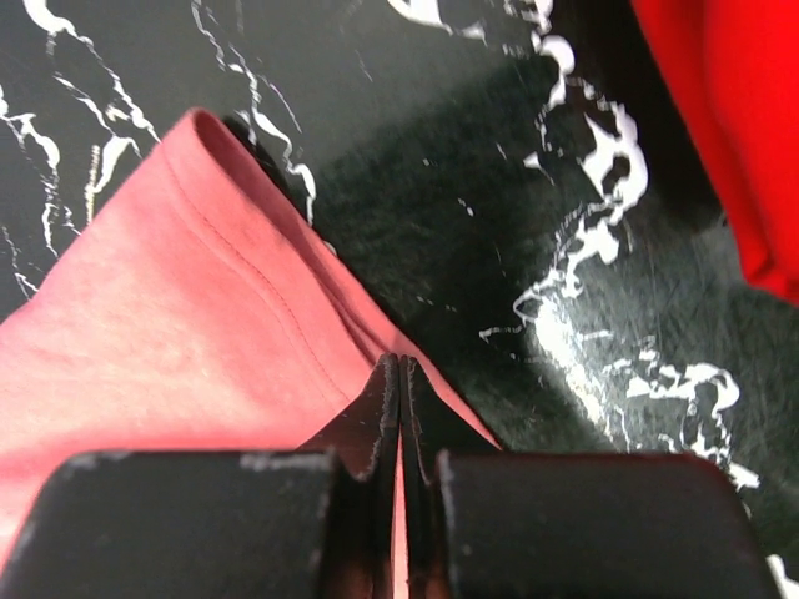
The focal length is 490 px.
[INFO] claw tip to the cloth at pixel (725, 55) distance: 108 millimeters
